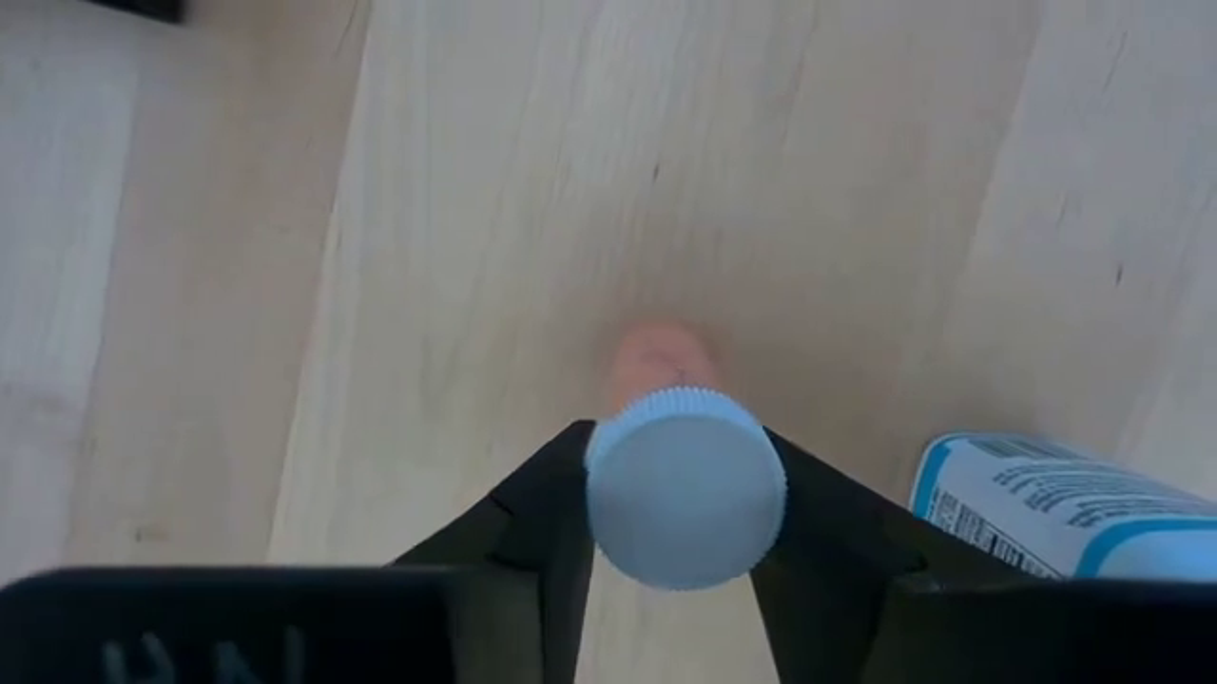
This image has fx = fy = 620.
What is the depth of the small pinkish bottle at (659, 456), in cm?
8.1
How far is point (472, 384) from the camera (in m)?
0.142
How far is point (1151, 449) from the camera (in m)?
0.140
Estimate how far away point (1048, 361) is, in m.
0.138
